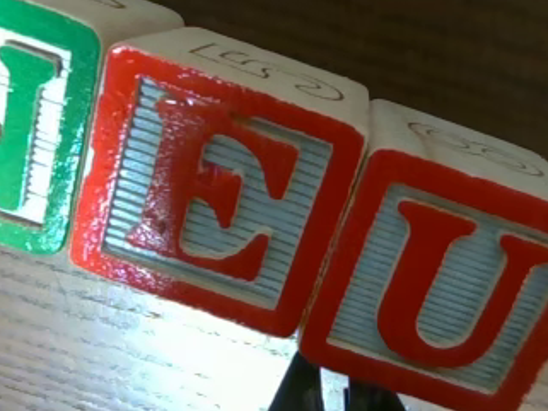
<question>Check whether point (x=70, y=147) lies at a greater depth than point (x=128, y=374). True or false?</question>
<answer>False</answer>
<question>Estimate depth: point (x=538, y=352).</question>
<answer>2.6 inches</answer>
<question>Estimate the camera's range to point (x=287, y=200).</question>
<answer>2.5 inches</answer>
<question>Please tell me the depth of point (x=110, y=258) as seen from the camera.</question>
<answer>2.7 inches</answer>
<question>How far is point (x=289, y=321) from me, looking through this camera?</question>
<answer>2.7 inches</answer>
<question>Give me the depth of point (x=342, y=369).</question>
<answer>2.7 inches</answer>
